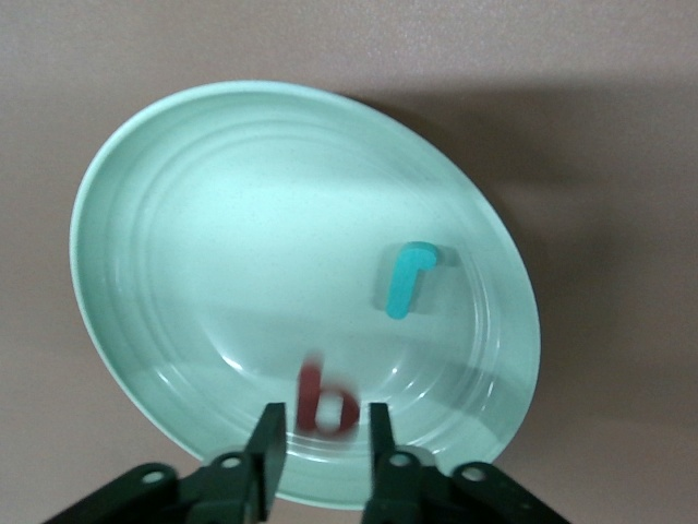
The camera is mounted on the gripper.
> Guess how far the surface at (550, 189) is from the lens.
(A) 148 millimeters
(B) 240 millimeters
(A)
> What depth does the camera see the surface at (70, 202) at?
(A) 206 millimeters
(B) 1005 millimeters
(C) 349 millimeters
(D) 592 millimeters
(A)
> So how far away from us is the surface at (436, 98) in this picture?
(A) 237 millimeters
(B) 145 millimeters
(B)
